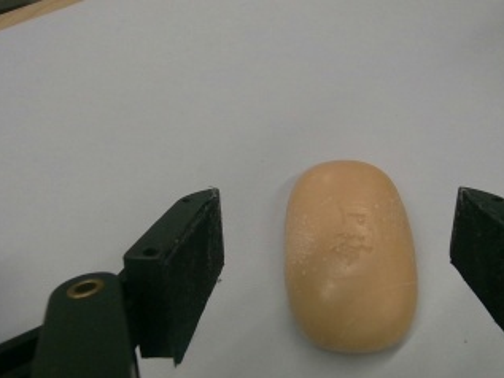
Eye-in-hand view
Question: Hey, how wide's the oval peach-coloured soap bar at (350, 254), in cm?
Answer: 5.6 cm

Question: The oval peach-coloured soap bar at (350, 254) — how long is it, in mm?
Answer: 89 mm

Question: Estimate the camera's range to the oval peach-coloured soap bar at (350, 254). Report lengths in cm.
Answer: 14.4 cm

